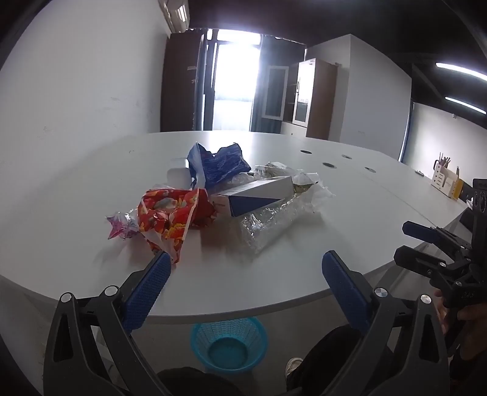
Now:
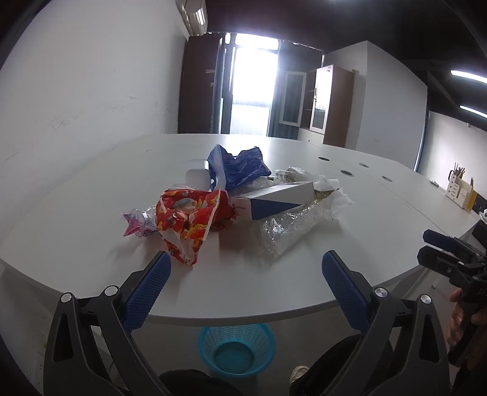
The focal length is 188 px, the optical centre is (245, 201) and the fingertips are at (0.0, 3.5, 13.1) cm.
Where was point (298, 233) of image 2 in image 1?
[278, 228]
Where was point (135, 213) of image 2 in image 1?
[118, 216]
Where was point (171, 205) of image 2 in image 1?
[153, 206]
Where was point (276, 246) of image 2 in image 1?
[256, 242]
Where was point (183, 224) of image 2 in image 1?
[163, 224]
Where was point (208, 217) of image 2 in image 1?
[187, 217]
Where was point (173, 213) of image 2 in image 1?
[154, 214]
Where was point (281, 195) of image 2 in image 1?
[259, 190]
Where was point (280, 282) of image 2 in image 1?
[262, 276]
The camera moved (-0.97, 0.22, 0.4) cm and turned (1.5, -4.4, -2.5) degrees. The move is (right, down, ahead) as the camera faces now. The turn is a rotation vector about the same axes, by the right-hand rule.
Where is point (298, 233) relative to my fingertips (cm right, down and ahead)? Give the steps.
Same point in image 1: (278, 228)
Lens distortion: small
Corrected for the turn = (278, 228) rotated by (-1.5, 4.4, 2.5) degrees = (292, 235)
Parallax in x = 292 - 298 = -6 px, too small to triangulate
Depth ~ 26.6 cm
Right of the camera ~ 7.7 cm
Down from the camera ~ 4.7 cm
Offset = (right, down, depth) - fingertips = (7.7, 4.7, 26.6) - (0.0, 3.5, 13.1) = (7.7, 1.2, 13.5) cm
Between the fingers? no
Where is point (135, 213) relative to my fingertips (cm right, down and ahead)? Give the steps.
Same point in image 1: (118, 216)
Lens distortion: too large to triangulate
Depth ~ 22.7 cm
Right of the camera ~ -15.2 cm
Down from the camera ~ 1.6 cm
Offset = (right, down, depth) - fingertips = (-15.2, 1.6, 22.7) - (0.0, 3.5, 13.1) = (-15.2, -1.9, 9.6) cm
Between the fingers? no
